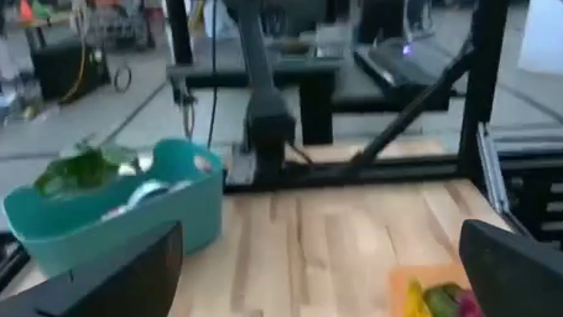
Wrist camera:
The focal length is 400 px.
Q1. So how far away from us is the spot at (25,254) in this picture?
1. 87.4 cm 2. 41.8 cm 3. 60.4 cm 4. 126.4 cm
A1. 3

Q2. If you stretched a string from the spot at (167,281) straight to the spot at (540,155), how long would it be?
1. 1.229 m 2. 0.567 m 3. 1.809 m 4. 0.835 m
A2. 4

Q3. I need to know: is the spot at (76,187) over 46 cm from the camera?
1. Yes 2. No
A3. 1

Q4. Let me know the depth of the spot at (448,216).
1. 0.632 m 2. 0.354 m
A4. 1

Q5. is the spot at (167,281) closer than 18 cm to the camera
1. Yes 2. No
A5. 1

